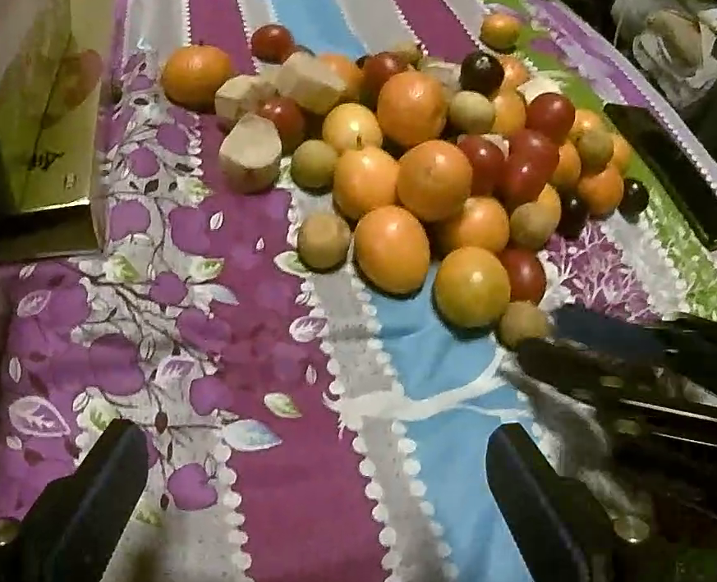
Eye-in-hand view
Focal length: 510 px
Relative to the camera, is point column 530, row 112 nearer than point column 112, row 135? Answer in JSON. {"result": false}
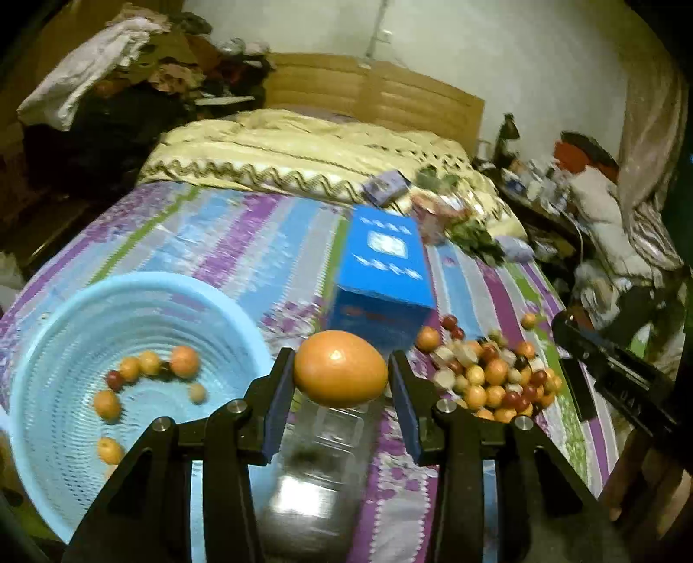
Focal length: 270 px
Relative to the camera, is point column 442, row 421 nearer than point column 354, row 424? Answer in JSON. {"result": true}
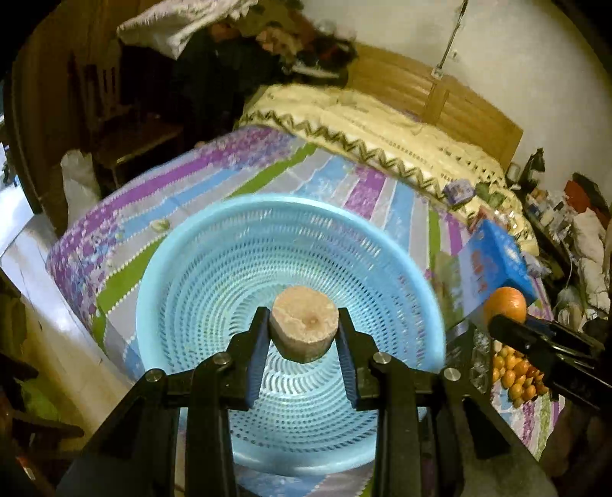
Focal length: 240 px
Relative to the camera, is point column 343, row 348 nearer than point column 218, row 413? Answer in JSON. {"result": false}
